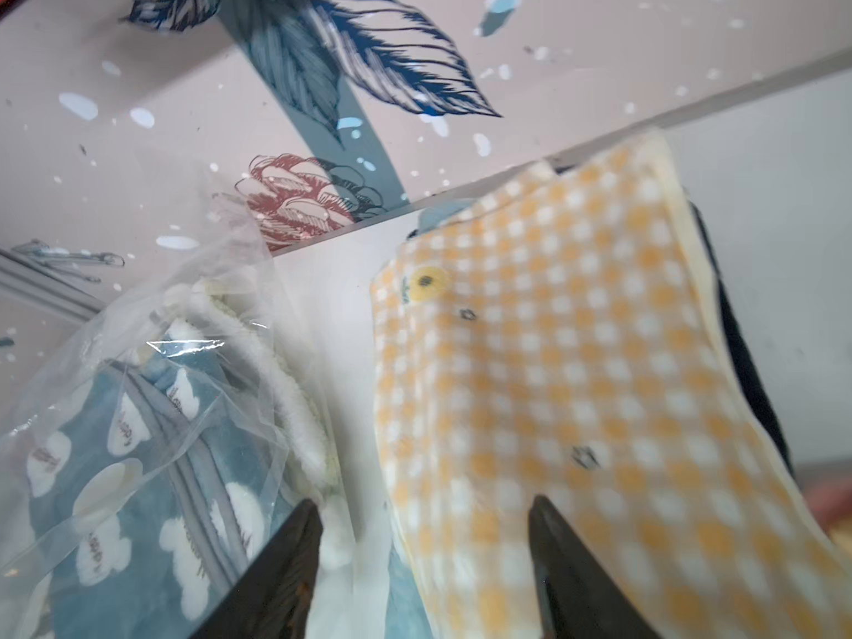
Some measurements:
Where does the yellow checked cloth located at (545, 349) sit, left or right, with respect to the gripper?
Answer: right
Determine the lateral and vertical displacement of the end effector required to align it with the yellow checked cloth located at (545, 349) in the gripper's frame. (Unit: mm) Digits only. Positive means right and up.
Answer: [82, -46]
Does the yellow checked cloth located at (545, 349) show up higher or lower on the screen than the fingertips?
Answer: higher
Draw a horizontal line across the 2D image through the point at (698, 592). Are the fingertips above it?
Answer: yes
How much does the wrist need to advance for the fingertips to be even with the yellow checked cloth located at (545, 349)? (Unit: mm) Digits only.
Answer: 144
